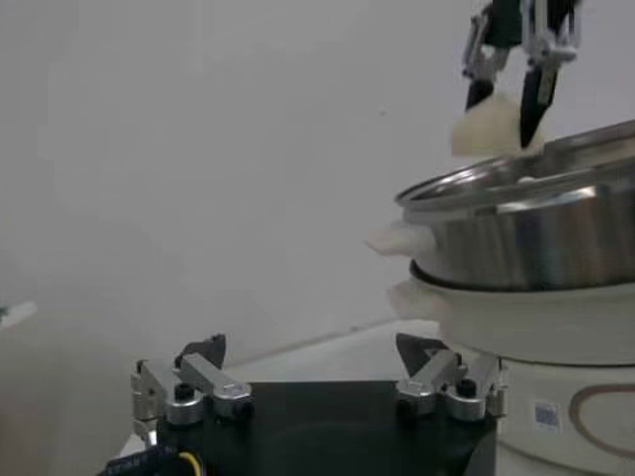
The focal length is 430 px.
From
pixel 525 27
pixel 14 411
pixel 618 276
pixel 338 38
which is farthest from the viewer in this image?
pixel 14 411

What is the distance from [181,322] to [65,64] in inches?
17.99

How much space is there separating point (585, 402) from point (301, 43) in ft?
1.91

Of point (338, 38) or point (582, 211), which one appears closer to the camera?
point (582, 211)

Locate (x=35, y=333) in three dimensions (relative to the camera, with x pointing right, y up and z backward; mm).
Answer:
(-494, -166, -706)

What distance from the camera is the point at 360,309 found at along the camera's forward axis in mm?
715

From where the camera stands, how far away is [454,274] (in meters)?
0.34

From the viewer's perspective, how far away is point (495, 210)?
0.29m

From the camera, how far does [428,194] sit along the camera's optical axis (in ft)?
1.56

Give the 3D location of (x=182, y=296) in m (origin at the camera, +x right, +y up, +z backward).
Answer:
(-0.228, -0.099, -0.704)

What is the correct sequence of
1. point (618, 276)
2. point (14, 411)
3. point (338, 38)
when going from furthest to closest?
point (14, 411)
point (338, 38)
point (618, 276)

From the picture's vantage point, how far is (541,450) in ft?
1.05

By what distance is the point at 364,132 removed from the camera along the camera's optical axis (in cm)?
67.4

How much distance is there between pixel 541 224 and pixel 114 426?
0.77 metres

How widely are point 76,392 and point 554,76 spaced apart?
0.82m

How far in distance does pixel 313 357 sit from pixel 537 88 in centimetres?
46.8

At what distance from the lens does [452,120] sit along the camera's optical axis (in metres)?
0.68

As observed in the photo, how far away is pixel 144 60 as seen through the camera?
2.130 feet

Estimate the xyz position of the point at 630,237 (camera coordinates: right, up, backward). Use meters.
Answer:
(0.180, 0.000, -0.255)

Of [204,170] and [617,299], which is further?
[204,170]

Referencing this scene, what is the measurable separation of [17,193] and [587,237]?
781mm

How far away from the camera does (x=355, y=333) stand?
0.70 m
